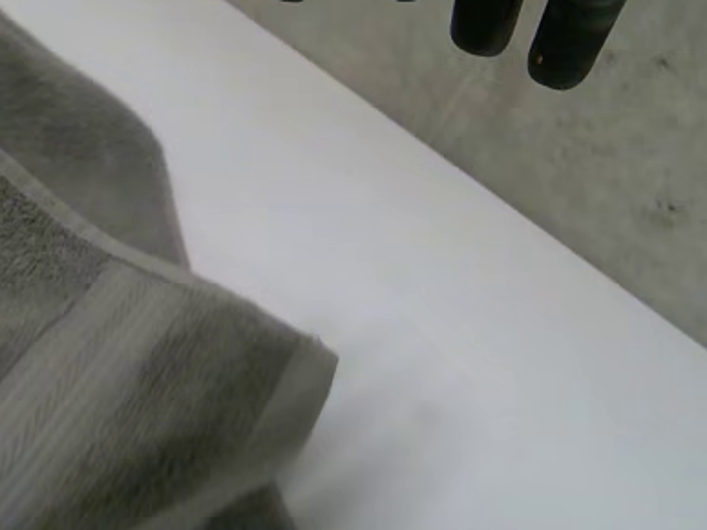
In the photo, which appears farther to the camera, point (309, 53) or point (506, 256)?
point (309, 53)

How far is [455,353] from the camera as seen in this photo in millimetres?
445

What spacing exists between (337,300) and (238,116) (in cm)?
21.1

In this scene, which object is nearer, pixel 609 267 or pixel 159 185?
pixel 159 185

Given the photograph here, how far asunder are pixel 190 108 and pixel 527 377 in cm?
30.7

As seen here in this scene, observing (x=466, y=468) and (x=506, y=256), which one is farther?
(x=506, y=256)

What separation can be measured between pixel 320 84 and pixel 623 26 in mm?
273

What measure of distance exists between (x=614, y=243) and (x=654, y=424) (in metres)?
0.206

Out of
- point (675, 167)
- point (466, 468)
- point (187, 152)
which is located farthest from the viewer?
point (675, 167)

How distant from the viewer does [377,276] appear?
0.471 meters

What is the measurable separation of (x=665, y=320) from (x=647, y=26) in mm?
241

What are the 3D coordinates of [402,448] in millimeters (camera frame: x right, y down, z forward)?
(23, 89, 359)

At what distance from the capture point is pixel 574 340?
53.1 centimetres

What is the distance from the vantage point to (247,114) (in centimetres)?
57.8

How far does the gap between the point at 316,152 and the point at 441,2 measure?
0.707 ft

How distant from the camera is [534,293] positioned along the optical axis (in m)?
0.560

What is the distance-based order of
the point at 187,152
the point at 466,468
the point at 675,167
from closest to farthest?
the point at 466,468 → the point at 187,152 → the point at 675,167

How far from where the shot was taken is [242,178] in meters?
0.491

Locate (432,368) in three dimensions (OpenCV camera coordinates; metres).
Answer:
(0.044, 0.059, 0.422)

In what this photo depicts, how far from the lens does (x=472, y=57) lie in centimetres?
67.8

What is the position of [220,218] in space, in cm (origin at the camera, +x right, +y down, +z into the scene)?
(-8.3, -2.9, 44.0)

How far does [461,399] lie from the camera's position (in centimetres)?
41.1

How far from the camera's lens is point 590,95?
2.081 feet
